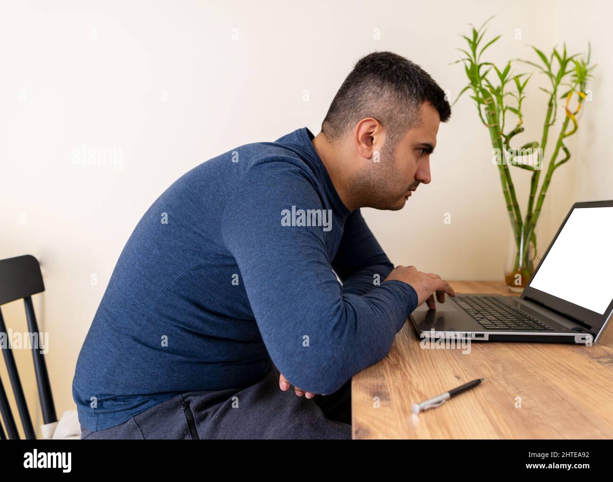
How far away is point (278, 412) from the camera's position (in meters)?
0.78

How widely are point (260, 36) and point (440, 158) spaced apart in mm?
694

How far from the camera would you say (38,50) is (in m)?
1.49

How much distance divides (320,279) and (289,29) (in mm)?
1118

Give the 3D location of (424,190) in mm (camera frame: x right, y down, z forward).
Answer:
(386, -166, 1533)

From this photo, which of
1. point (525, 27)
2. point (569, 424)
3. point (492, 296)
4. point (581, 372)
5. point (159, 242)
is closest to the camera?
point (569, 424)

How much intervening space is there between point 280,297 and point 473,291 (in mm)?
869

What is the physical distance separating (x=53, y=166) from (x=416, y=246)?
3.96 ft

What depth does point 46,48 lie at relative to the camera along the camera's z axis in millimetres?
1487

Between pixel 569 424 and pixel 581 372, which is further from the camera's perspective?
pixel 581 372

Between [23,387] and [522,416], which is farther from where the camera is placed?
[23,387]

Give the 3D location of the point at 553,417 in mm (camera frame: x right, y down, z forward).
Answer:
(271, 193, 515)

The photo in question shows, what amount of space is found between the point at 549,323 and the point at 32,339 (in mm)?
1201

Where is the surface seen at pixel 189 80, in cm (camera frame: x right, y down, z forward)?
(-37, -51, 150)

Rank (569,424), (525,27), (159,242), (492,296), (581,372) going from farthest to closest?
(525,27) → (492,296) → (159,242) → (581,372) → (569,424)

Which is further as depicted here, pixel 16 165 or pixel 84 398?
pixel 16 165

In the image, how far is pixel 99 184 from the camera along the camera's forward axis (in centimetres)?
152

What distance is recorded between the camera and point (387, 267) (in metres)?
1.21

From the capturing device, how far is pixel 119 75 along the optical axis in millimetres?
1497

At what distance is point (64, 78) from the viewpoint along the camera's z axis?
4.91 feet

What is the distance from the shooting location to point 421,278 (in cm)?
88

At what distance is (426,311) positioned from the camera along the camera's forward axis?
1.02 metres

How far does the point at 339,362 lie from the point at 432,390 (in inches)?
4.8
